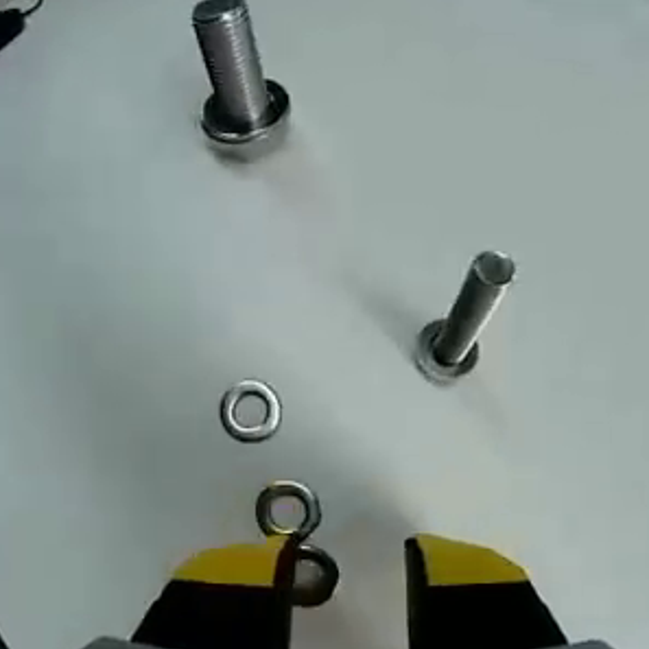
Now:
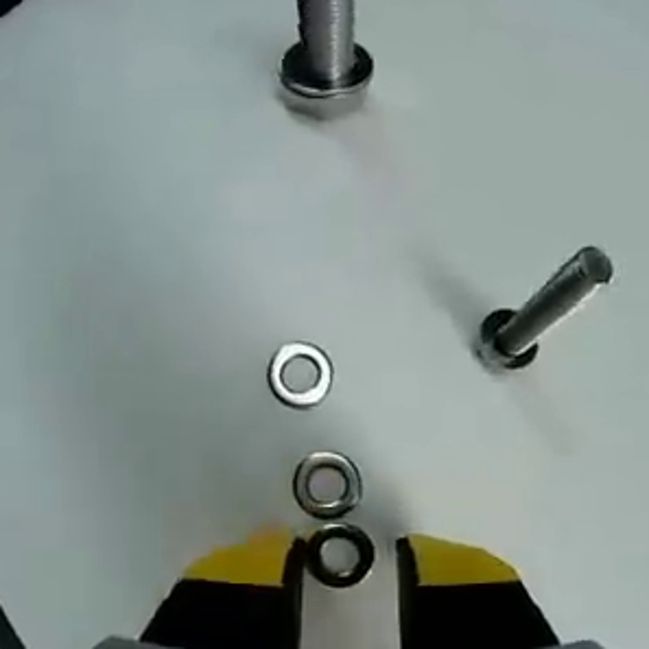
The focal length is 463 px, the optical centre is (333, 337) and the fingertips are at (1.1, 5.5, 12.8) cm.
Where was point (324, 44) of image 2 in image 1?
[235, 90]
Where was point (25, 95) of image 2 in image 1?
out of view
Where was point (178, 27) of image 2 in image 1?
[110, 86]
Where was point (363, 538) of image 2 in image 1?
[325, 557]
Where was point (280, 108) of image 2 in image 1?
[207, 155]
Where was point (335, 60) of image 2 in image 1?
[250, 103]
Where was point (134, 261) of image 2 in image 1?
[90, 320]
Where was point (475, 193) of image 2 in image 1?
[400, 209]
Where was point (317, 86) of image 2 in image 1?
[237, 131]
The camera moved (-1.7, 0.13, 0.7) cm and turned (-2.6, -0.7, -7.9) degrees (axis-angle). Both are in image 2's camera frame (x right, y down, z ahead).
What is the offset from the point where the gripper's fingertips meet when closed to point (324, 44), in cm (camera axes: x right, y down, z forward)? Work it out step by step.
In image 1: (235, 90)
Lens distortion: too large to triangulate
Estimated depth ≈ 13.6 cm
Right of the camera ≈ -0.3 cm
Down from the camera ≈ -10.1 cm
From the fingertips = (right, down, depth) − fingertips = (-0.3, -10.1, 13.6) − (1.1, 5.5, 12.8) = (-1.4, -15.6, 0.8) cm
Between the fingers? no
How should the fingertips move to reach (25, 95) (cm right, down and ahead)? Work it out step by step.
In image 1: out of view, so can't triangulate
Estimated depth ≈ 18.0 cm
Right of the camera ≈ -16.4 cm
Down from the camera ≈ -12.9 cm
From the fingertips = (right, down, depth) − fingertips = (-16.4, -12.9, 18.0) − (1.1, 5.5, 12.8) = (-17.5, -18.4, 5.2) cm
Between the fingers? no
